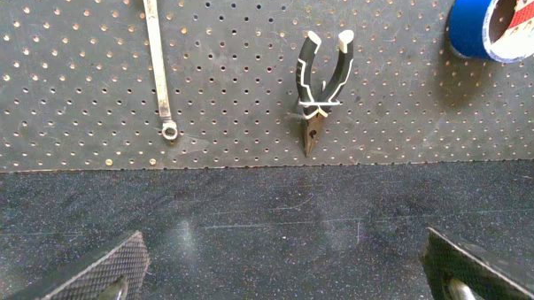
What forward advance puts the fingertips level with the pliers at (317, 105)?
roughly 23.2 centimetres
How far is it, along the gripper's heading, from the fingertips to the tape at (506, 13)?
roughly 30.3 centimetres
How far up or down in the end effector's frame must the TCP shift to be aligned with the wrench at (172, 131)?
6.9 centimetres down
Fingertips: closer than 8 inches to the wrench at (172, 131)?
no
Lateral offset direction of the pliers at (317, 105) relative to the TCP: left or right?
right
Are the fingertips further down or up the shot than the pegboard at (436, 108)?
down
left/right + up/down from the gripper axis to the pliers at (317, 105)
2.9 centimetres right and 3.2 centimetres down
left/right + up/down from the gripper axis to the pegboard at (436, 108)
19.0 centimetres right and 5.5 centimetres down
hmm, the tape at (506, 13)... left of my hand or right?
right
